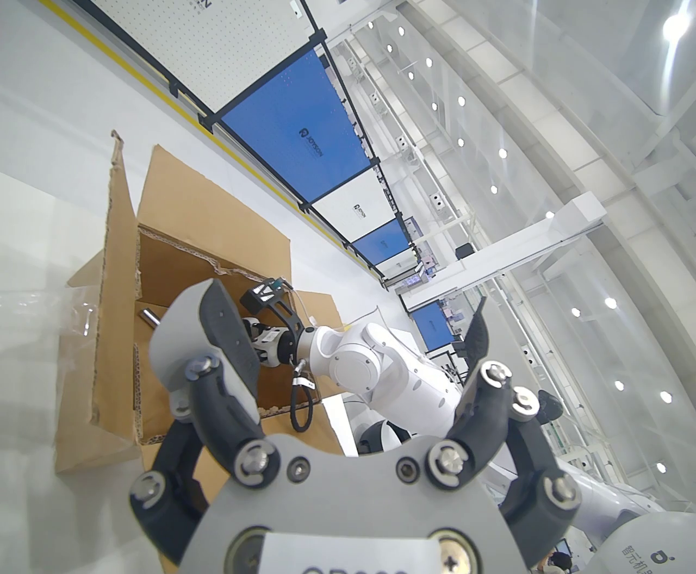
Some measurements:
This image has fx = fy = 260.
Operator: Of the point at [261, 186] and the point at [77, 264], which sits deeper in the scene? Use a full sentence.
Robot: Of the pair the point at [261, 186] and the point at [77, 264], the one farther out is the point at [261, 186].
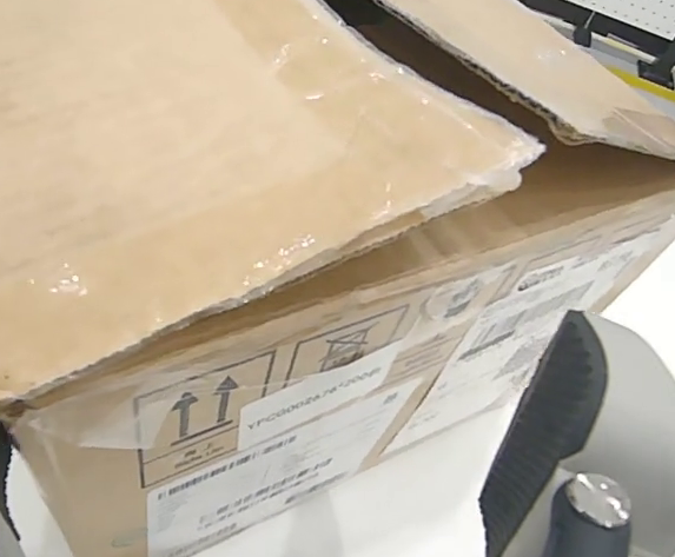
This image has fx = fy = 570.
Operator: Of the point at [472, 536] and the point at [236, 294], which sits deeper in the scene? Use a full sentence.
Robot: Of the pair the point at [472, 536] and the point at [236, 294], the one farther out is the point at [472, 536].
